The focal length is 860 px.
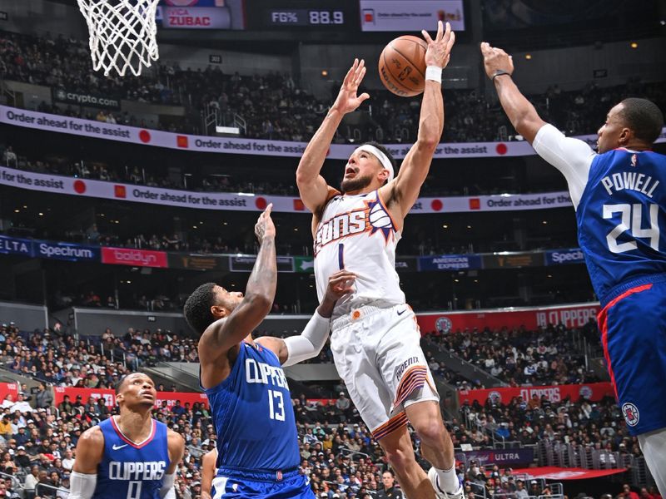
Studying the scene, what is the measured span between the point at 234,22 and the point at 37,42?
9978mm

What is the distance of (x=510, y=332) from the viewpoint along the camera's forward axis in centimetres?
3850

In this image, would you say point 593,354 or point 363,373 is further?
point 593,354

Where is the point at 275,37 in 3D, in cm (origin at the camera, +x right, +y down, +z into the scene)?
(-297, -1090, 4422)

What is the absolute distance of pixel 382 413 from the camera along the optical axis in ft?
19.1

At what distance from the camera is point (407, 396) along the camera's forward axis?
5590mm

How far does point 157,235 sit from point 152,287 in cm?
230

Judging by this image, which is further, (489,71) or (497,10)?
(497,10)

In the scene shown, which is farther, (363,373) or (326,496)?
(326,496)

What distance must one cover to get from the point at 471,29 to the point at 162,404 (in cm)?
2900

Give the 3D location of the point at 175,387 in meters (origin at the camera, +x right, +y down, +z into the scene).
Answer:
(-5.27, 4.63, 28.80)

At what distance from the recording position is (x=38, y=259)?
115ft

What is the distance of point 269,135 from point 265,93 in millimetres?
4115

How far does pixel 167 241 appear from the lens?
37.0 meters

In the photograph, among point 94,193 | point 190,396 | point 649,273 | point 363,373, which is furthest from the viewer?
point 94,193

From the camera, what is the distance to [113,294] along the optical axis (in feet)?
120

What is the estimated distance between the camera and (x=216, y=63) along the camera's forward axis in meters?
43.8

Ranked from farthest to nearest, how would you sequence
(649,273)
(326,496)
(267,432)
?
(326,496) → (267,432) → (649,273)

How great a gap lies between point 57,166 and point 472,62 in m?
22.2

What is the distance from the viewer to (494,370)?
35.0m

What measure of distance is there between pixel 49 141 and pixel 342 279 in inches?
1295

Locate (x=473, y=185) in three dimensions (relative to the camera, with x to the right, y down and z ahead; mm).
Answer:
(6966, -3204, 42844)

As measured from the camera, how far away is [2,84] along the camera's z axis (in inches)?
1347
